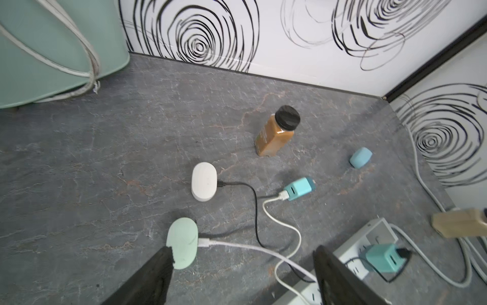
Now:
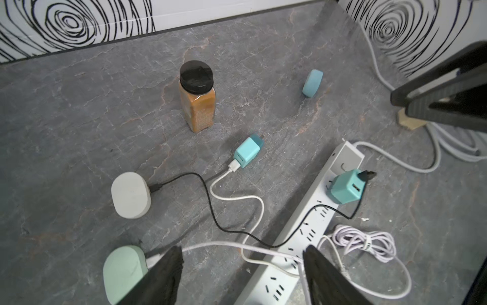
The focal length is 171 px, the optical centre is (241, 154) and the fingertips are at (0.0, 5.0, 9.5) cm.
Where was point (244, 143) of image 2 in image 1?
[299, 180]
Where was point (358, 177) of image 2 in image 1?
[396, 252]
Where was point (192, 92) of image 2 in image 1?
[281, 126]
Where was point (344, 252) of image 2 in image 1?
out of view
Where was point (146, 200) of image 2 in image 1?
[215, 190]
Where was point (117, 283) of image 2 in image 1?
[176, 245]
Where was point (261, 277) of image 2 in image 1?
[288, 304]
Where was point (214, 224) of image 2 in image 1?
[255, 237]
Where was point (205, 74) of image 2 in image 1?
[296, 119]
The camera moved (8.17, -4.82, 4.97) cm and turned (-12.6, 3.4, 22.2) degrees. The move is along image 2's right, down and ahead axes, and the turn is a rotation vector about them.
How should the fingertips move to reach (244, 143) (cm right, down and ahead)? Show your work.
Match in image 1: (299, 180)
Lens distortion: small
Corrected for the turn = (299, 180) rotated by (12.6, -3.4, -22.2) degrees = (287, 121)
Disparity in x = 287 - 244 = 43 px
Pixels from centre = 287 - 241 = 46 px
Depth = (focal length * move right - pixels from centre * move ahead) / disparity = (171 * 8.17 - 46 * 4.97) / 43 = (1397.07 - 228.62) / 43 = 1168.45 / 43 = 27.2 cm
Right of the camera = (x - centre x) * depth / focal length = (244 - 241) * 27.2 / 171 = 0.5 cm
Down from the camera = (y - centre y) * depth / focal length = (143 - 154) * 27.2 / 171 = -1.7 cm
Offset = (right, down, depth) - fingertips = (0.5, -1.7, 27.2) - (0.0, 5.0, 9.5) = (0.5, -6.7, 17.7) cm
Would closing now pinch that exact spot? no
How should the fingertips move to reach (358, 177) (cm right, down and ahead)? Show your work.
Match in image 1: (396, 252)
Lens distortion: small
Corrected for the turn = (396, 252) rotated by (12.6, -3.4, -22.2) degrees = (386, 149)
Disparity in x = 386 - 358 = 28 px
Pixels from centre = 386 - 241 = 145 px
Depth = (focal length * move right - pixels from centre * move ahead) / disparity = (171 * 8.17 - 145 * 4.97) / 28 = (1397.07 - 720.65) / 28 = 676.42 / 28 = 24.2 cm
Right of the camera ~ 16.6 cm
Down from the camera ~ 3.0 cm
Offset = (right, down, depth) - fingertips = (16.6, 3.0, 24.2) - (0.0, 5.0, 9.5) = (16.6, -2.0, 14.7) cm
Would closing now pinch that exact spot? no
